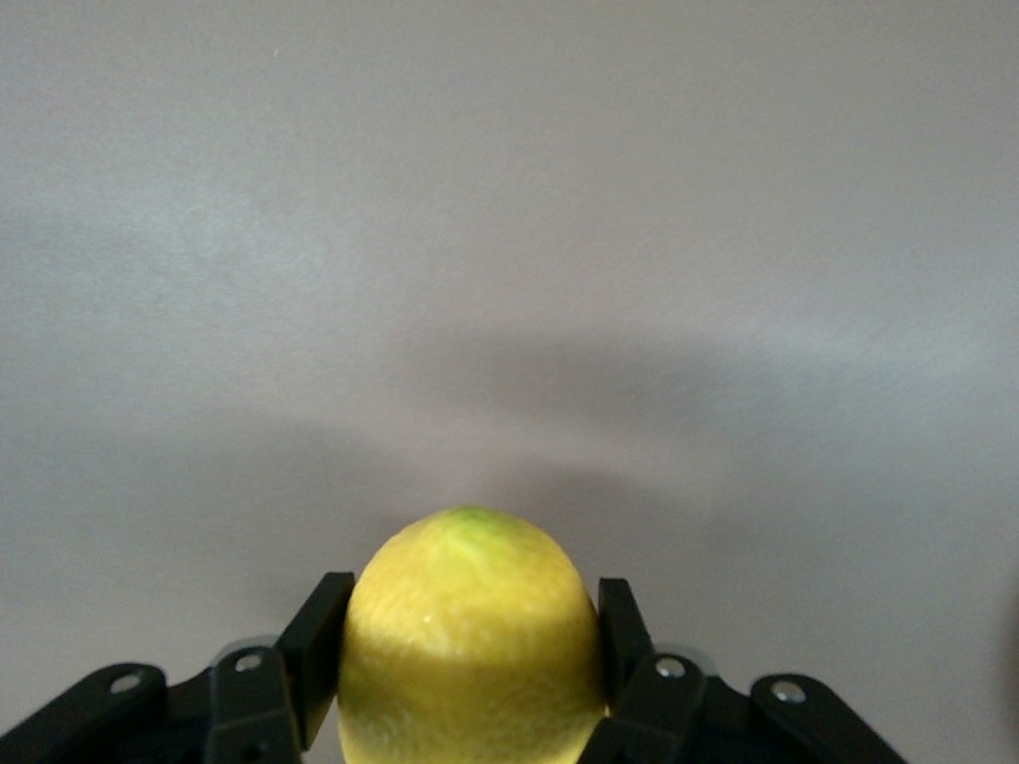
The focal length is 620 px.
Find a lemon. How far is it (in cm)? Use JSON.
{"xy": [472, 653], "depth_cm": 11.7}
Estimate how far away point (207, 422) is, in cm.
22.7
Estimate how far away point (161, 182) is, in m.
0.217
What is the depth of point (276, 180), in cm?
22.0
